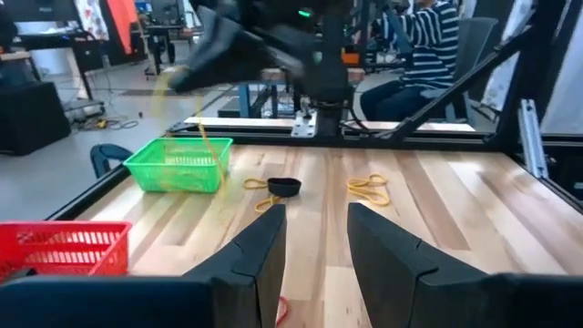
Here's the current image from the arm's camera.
How far does the spot at [293, 227] lie from the point of view of this shot?
a. 15.8 inches
b. 9.8 inches
c. 6.1 inches
d. 3.8 inches
a

Depth check: is the spot at [140, 169] in front of the spot at [261, 290] from the camera's point of view?
a. No
b. Yes
a

Estimate depth: the spot at [154, 145].
a. 21.3 inches
b. 13.4 inches
a

Of the spot at [395, 199] and the spot at [507, 263], which sits deeper in the scene?
a. the spot at [507, 263]
b. the spot at [395, 199]
b

